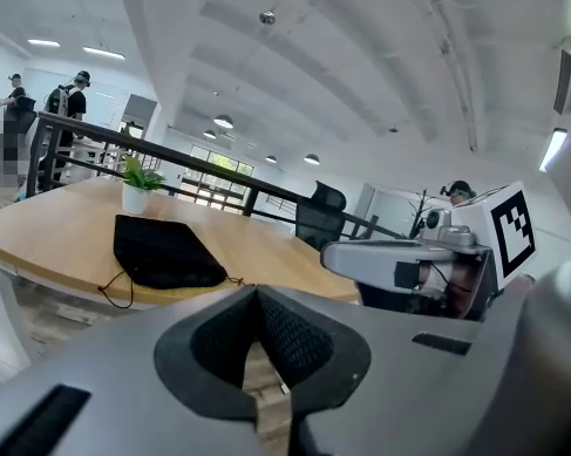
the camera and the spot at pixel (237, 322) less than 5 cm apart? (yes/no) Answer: no
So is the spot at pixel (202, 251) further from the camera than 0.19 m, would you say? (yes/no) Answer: yes
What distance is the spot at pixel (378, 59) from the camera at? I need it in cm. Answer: 202.1
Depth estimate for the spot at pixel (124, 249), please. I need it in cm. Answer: 28.8
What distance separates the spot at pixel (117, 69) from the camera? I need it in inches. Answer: 81.4
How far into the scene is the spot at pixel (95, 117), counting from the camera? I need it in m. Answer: 2.334
